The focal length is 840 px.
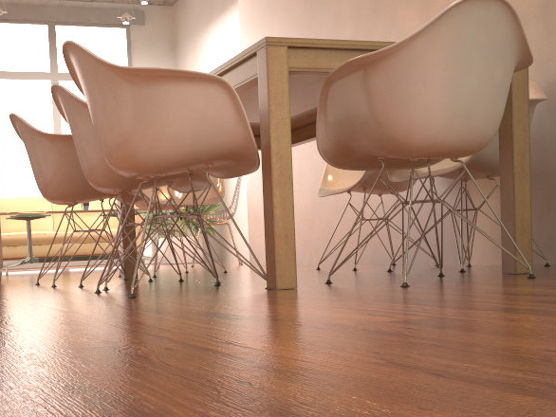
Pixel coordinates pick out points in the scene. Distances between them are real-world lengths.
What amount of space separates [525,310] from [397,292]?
74cm

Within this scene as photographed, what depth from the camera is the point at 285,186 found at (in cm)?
276

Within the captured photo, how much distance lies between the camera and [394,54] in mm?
2676

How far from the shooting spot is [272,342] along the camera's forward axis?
122 cm

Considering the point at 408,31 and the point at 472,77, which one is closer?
the point at 472,77

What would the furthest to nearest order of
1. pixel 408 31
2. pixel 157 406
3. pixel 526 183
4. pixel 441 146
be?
pixel 408 31
pixel 526 183
pixel 441 146
pixel 157 406

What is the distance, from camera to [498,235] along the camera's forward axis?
14.4 feet

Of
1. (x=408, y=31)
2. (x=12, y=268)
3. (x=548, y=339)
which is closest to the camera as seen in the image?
(x=548, y=339)

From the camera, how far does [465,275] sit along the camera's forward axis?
3.24 meters

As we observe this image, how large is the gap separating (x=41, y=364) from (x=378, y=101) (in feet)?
6.16

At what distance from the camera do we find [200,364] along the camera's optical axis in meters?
1.01

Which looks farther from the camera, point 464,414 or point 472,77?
point 472,77

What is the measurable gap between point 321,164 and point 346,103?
326cm

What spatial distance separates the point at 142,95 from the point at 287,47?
1.60 feet

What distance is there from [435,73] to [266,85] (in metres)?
0.52

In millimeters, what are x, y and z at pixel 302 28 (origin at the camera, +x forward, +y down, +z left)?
(6374, -1303, -167)

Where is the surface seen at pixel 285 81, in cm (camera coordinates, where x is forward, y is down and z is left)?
(278, -41, -2)

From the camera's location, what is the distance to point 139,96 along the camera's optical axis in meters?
2.71

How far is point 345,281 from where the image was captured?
3.19 metres

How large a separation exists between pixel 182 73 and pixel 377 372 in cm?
194

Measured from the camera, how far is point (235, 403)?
742 mm

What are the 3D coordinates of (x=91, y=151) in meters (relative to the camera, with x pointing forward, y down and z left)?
(3.43, -0.24, 0.76)

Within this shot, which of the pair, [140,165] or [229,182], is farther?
[229,182]
